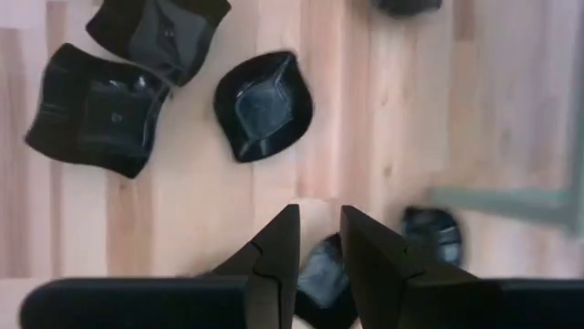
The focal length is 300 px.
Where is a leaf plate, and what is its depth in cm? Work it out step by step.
Position in the image: (265, 104)
Edges: (245, 60), (280, 151)
Apparent size = sqrt((280 - 245)^2 + (151 - 60)^2) = 97 px
Real size: about 8.7 cm
Depth = focal length * real size / apparent size = 300 * 8.7 / 97 = 26.9 cm
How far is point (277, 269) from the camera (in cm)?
6.3
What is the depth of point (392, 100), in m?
0.320
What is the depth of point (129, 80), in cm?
24.1
